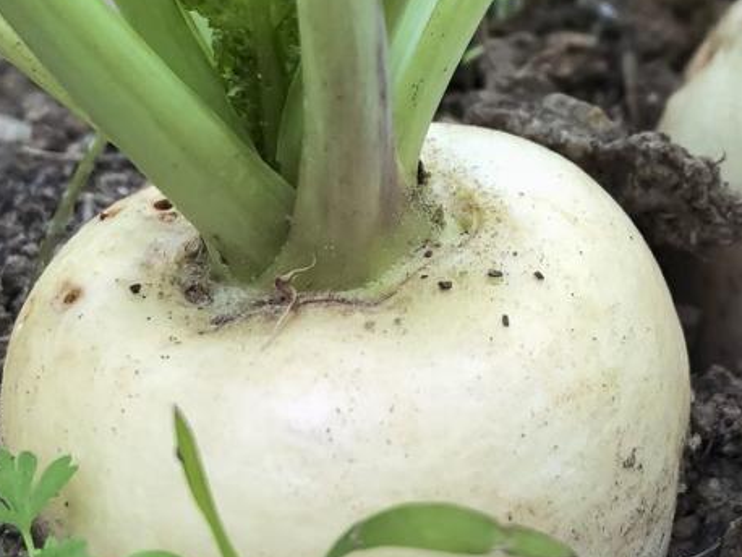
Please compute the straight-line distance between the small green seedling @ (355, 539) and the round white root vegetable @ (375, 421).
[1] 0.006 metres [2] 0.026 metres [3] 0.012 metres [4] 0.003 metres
2
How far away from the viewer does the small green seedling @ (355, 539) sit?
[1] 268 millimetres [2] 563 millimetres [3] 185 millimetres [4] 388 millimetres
1
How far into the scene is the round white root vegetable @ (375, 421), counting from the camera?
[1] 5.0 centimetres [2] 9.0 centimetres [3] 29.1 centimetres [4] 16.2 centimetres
3
